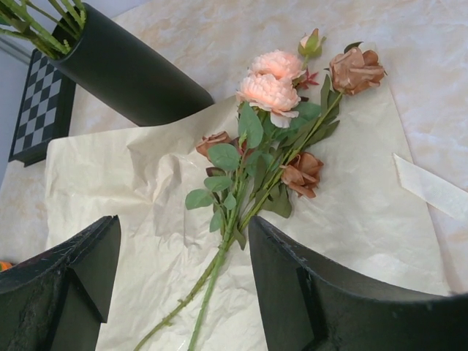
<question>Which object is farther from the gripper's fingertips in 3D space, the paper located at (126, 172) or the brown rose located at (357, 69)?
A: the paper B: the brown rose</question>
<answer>A: the paper</answer>
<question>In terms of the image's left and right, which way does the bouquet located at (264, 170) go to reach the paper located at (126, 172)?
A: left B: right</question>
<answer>A: left</answer>
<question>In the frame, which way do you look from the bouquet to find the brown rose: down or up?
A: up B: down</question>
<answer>A: up</answer>
